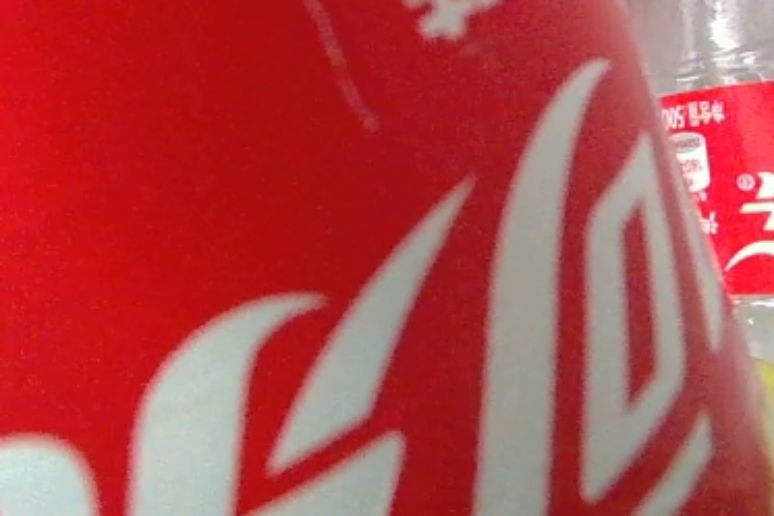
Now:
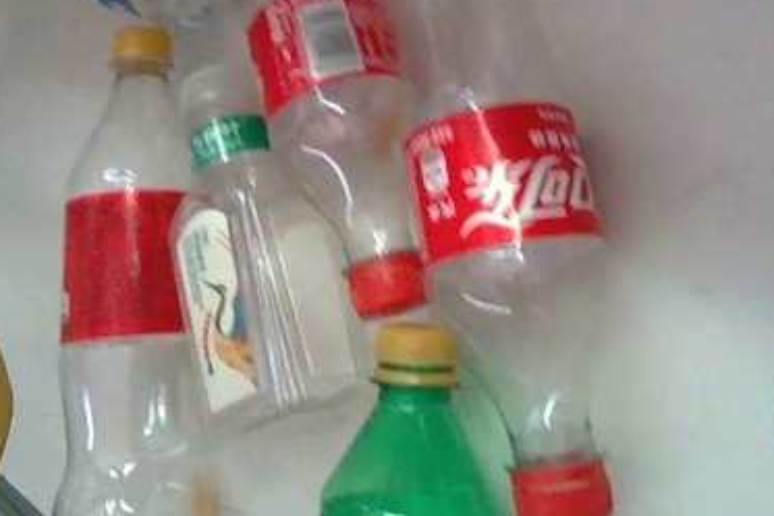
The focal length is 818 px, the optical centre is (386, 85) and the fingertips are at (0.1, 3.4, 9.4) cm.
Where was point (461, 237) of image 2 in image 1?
[731, 271]
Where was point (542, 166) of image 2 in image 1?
out of view
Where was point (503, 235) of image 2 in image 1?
out of view
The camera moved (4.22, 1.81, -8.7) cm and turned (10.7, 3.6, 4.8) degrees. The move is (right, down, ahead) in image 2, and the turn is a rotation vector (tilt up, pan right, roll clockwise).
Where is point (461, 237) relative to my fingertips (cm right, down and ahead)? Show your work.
Match in image 1: (731, 271)
Lens distortion: small
With the camera's turn undone = (731, 271) rotated by (-10.7, -3.6, -4.8) degrees = (711, 404)
Disparity in x = 711 - 461 = 250 px
Pixels from centre = 711 - 386 = 325 px
Depth = (focal length * move right - pixels from centre * move ahead) / disparity = (818 * 4.22 - 325 * (-8.7)) / 250 = (3451.96 - (-2827.5)) / 250 = 6279.46 / 250 = 25.1 cm
Right of the camera = (x - centre x) * depth / focal length = (461 - 386) * 25.1 / 818 = 2.3 cm
Down from the camera = (y - centre y) * depth / focal length = (237 - 85) * 25.1 / 818 = 4.7 cm
Offset = (right, down, depth) - fingertips = (2.3, 4.7, 25.1) - (0.1, 3.4, 9.4) = (2.2, 1.3, 15.7) cm
Between the fingers? no
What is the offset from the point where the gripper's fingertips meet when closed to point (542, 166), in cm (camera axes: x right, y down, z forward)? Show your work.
Match in image 1: out of view, so can't triangulate
Estimated depth: about 25.7 cm
Right of the camera = (x - centre x) * depth / focal length = (542 - 386) * 25.7 / 818 = 4.9 cm
Down from the camera = (y - centre y) * depth / focal length = (166 - 85) * 25.7 / 818 = 2.5 cm
Offset = (right, down, depth) - fingertips = (4.9, 2.5, 25.7) - (0.1, 3.4, 9.4) = (4.8, -0.9, 16.3) cm
Between the fingers? no
